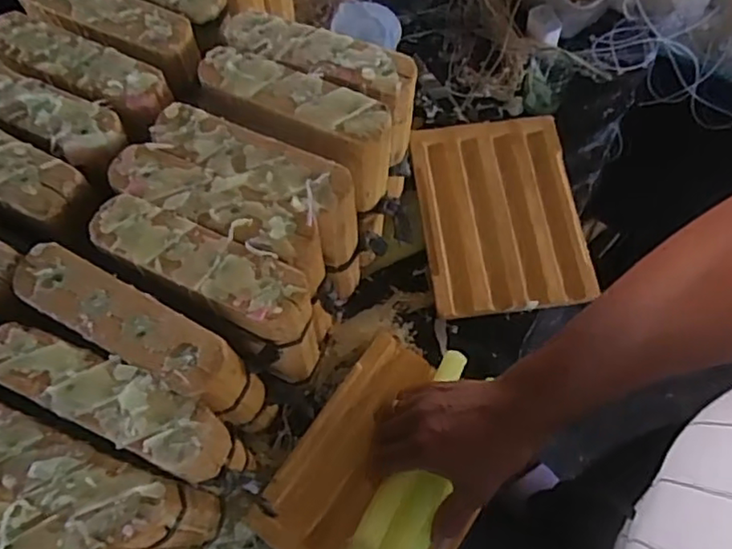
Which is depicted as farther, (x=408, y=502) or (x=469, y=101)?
(x=469, y=101)

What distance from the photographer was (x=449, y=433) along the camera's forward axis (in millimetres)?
481

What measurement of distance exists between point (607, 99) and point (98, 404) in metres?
0.643

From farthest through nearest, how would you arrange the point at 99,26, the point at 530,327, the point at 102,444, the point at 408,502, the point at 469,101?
the point at 469,101 > the point at 530,327 > the point at 99,26 > the point at 408,502 > the point at 102,444

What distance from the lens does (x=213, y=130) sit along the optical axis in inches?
19.08

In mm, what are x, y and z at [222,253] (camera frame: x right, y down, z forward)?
(-101, -15, 441)

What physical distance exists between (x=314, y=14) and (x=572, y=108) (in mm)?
328

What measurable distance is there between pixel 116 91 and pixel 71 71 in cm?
4.6

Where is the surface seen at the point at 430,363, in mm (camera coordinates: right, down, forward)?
(64, 89, 620)

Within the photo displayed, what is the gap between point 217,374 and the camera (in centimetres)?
41.0

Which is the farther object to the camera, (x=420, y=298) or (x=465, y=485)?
(x=420, y=298)

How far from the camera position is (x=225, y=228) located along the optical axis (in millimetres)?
452

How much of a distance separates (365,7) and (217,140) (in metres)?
0.311

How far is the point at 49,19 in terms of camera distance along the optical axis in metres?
0.546

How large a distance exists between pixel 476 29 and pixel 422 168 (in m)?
0.234

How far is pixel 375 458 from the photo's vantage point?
51.3cm

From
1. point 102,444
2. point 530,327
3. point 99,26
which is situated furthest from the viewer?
point 530,327

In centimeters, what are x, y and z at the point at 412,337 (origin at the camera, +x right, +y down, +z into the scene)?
(4.7, 6.4, 63.4)

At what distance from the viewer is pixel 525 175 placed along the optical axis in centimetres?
67.5

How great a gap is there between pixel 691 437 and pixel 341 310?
1.229 feet

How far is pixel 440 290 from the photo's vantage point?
2.081ft

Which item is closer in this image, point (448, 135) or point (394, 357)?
point (394, 357)

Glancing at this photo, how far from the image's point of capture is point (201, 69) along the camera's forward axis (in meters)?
0.517
